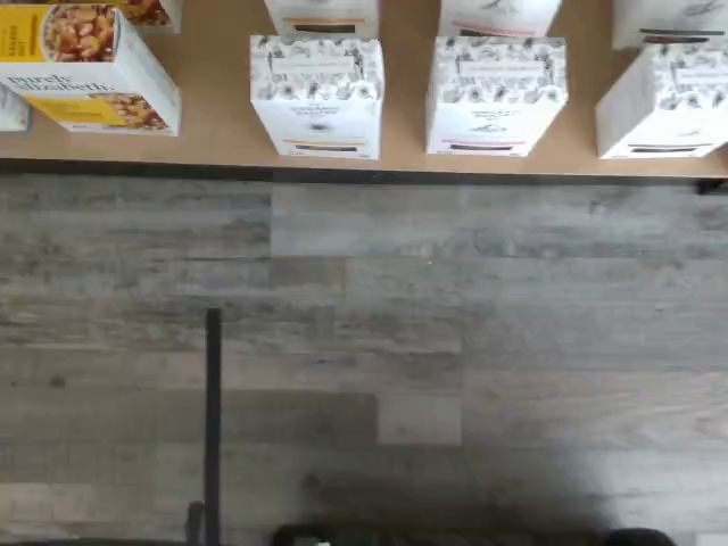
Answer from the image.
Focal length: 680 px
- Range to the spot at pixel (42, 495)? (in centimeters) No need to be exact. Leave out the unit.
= 86
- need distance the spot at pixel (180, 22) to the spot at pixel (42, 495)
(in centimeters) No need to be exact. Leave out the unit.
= 61
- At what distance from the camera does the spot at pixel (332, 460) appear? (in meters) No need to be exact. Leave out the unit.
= 0.86
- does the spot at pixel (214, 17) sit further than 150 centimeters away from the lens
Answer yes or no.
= No.
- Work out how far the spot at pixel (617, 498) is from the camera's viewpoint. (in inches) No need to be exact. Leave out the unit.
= 33
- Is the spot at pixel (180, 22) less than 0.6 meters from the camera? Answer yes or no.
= No.
